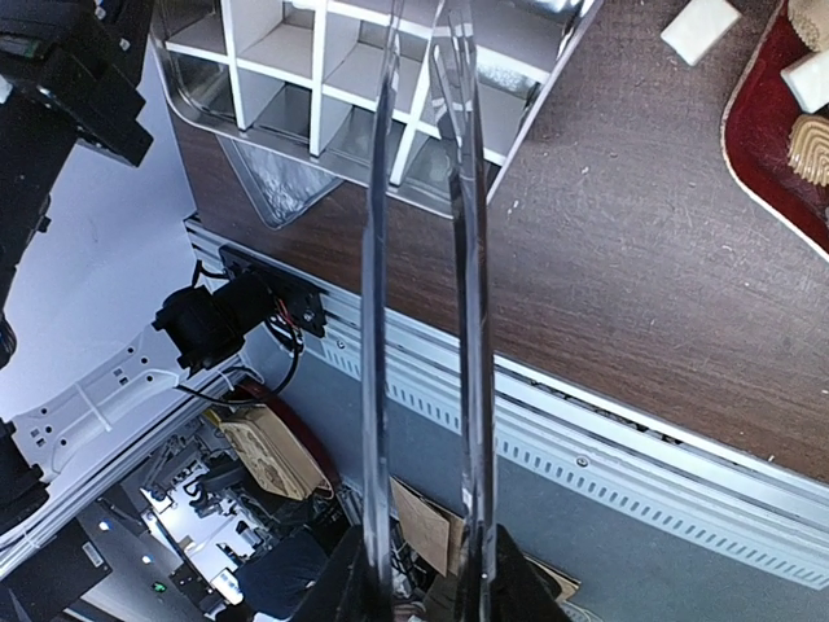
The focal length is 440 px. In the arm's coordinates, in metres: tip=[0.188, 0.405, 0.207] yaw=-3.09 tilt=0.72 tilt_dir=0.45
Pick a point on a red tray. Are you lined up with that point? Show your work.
Red tray: at (764, 110)
Spot straight below the gripper: (652, 230)
Offset right in the picture ≈ 0.040 m
Offset up in the picture ≈ 0.079 m
Picture right, in the arm's axes = (cos(yaw), sin(yaw)) = (cos(-3.09), sin(-3.09)) = (-0.999, -0.052)
Picture up, in the arm's axes = (-sin(yaw), cos(yaw)) = (0.052, -0.999)
Move = offset right × picture right + offset up × picture up = 0.040 × (-0.999, -0.052) + 0.079 × (0.052, -0.999) = (-0.036, -0.081) m
Target = tip + move = (0.188, 0.405) + (-0.036, -0.081) = (0.152, 0.324) m
Distance to move = √((-0.036)² + (-0.081)²) = 0.089 m
Lined up (within 0.02 m)? 0.089 ≥ 0.02, so no
